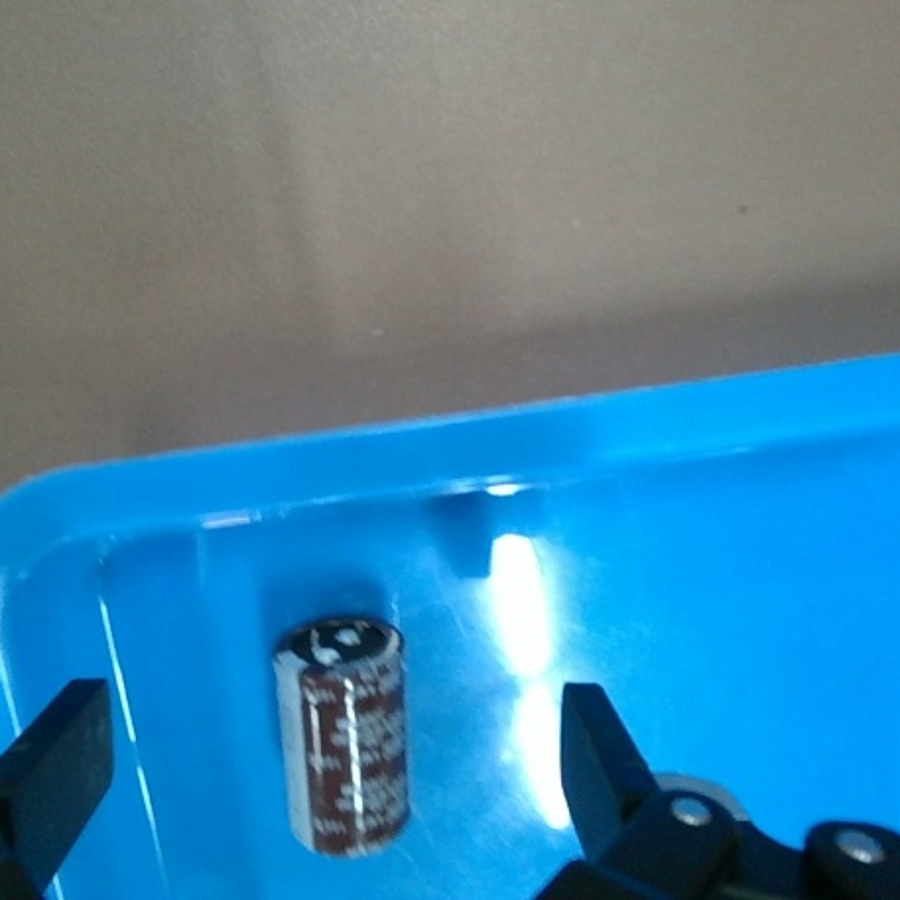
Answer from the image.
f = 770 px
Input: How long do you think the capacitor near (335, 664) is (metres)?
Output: The length of the capacitor near (335, 664) is about 0.053 metres.
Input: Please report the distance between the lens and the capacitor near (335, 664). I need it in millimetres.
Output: Looking through the camera, the capacitor near (335, 664) is about 168 millimetres away.
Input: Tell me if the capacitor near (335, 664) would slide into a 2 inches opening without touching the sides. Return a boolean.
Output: true
